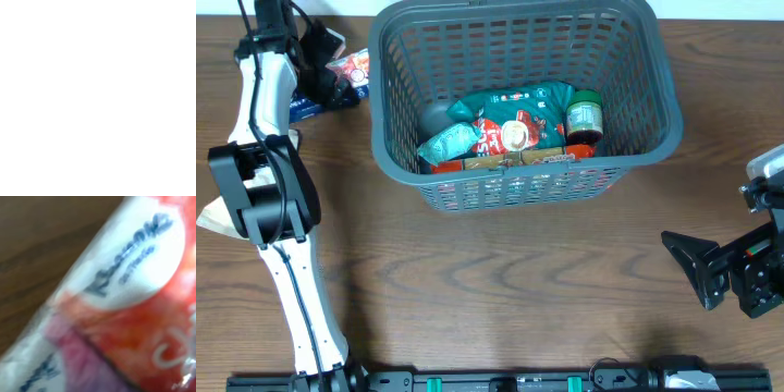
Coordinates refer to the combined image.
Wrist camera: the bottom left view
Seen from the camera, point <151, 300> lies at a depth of 4.6 inches.
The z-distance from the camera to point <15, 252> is 4.7 inches.
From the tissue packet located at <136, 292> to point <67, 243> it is 1.9 inches.
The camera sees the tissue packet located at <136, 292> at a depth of 4.6 inches.
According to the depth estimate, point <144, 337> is 4.7 inches from the camera.
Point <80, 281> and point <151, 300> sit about 1.6 inches from each other.
